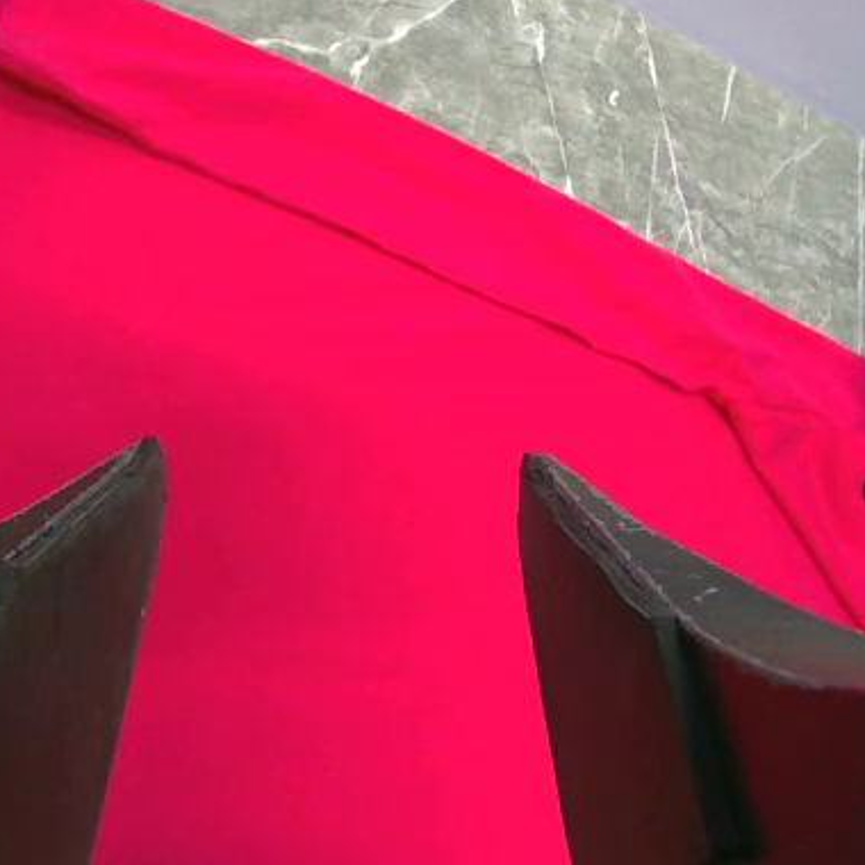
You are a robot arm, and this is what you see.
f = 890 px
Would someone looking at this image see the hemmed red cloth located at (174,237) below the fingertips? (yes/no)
No
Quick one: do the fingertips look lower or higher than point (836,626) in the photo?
Higher
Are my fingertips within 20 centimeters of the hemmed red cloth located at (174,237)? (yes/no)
No
